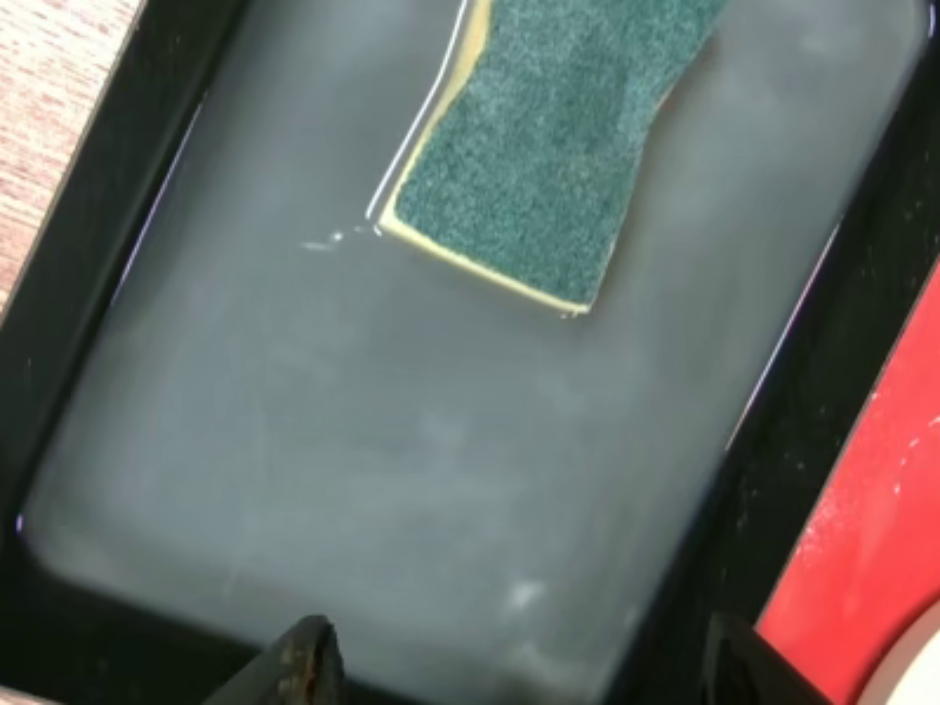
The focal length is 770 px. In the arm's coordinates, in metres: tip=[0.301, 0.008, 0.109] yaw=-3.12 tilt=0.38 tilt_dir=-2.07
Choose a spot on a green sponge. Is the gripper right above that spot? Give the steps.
Green sponge: pixel (587, 29)
Going straight down, the gripper lands at: (435, 453)
Offset right in the picture ≈ 0.033 m
Offset up in the picture ≈ 0.105 m
Picture right, in the arm's axes = (cos(yaw), sin(yaw)) = (cos(-3.12), sin(-3.12)) = (-1.000, -0.022)
Picture up, in the arm's axes = (-sin(yaw), cos(yaw)) = (0.022, -1.000)
Move = offset right * picture right + offset up * picture up = 0.033 * (-1.000, -0.022) + 0.105 * (0.022, -1.000) = (-0.031, -0.106) m
New position = tip + move = (0.301, 0.008) + (-0.031, -0.106) = (0.270, -0.098) m
Length of the move = sqrt((-0.031)^2 + (-0.106)^2) = 0.110 m
Lined up (within 0.02 m)? 0.110 >= 0.02, so no
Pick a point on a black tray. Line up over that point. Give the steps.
Black tray: pixel (38, 635)
Going straight down, the gripper lands at: (435, 453)
Offset right in the picture ≈ -0.095 m
Offset up in the picture ≈ -0.036 m
Picture right, in the arm's axes = (cos(yaw), sin(yaw)) = (cos(-3.12), sin(-3.12)) = (-1.000, -0.022)
Picture up, in the arm's axes = (-sin(yaw), cos(yaw)) = (0.022, -1.000)
Move = offset right * picture right + offset up * picture up = -0.095 * (-1.000, -0.022) + (-0.036) * (0.022, -1.000) = (0.094, 0.038) m
New position = tip + move = (0.301, 0.008) + (0.094, 0.038) = (0.395, 0.046) m
Length of the move = sqrt(0.094^2 + 0.038^2) = 0.101 m
Already lined up (within 0.02 m)? 0.101 >= 0.02, so no
